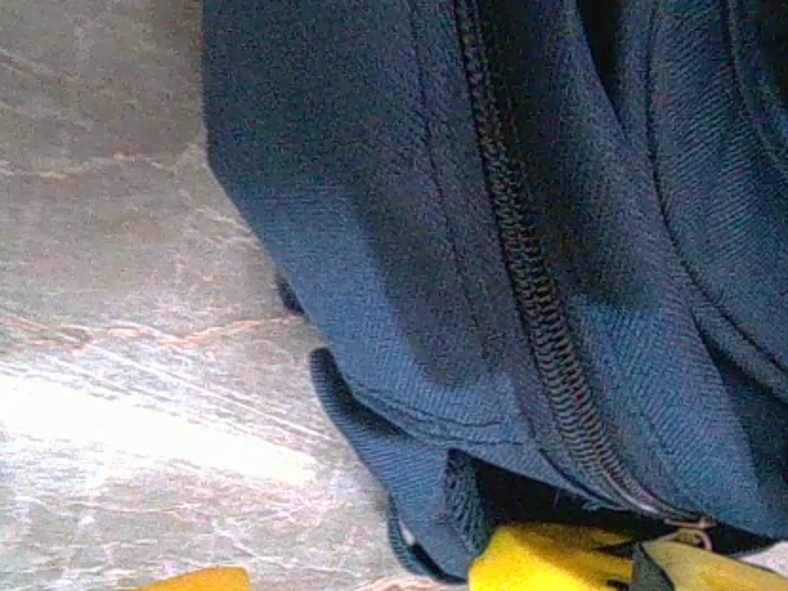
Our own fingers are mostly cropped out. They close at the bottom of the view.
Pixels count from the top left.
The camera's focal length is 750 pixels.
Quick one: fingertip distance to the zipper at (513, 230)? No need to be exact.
0.05 m.
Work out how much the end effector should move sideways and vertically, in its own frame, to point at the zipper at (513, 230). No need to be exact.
0.01 m to the right, 0.04 m up.
